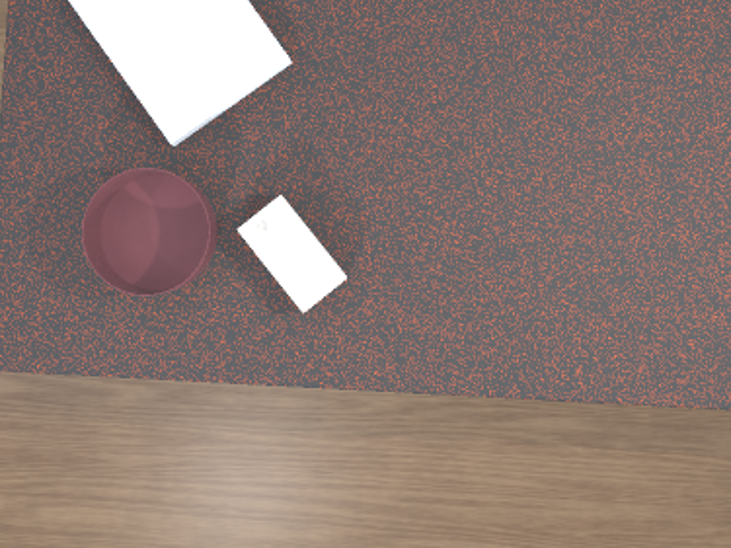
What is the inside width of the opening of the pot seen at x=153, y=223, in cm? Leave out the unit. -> 15
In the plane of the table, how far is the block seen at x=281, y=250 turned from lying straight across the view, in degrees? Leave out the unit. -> 51
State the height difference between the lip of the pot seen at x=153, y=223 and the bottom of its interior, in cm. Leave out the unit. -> 7
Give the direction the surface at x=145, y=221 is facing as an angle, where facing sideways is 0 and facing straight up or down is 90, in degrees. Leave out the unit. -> 90
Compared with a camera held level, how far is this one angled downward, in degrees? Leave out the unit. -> 88
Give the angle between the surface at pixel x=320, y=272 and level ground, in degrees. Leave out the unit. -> 0
